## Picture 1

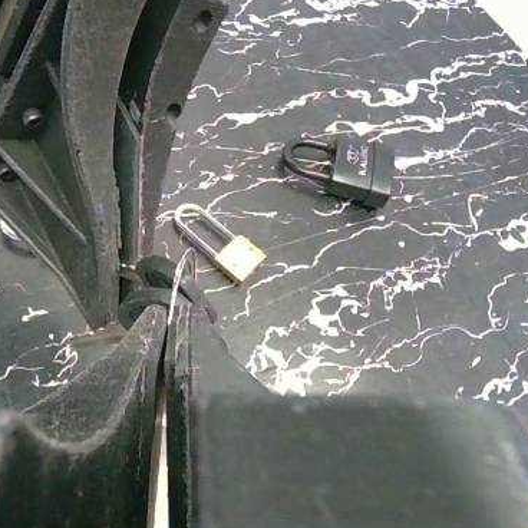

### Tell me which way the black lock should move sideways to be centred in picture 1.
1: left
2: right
1

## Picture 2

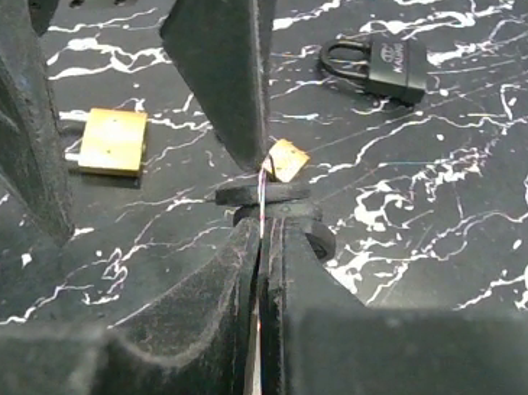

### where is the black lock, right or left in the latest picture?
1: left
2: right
2

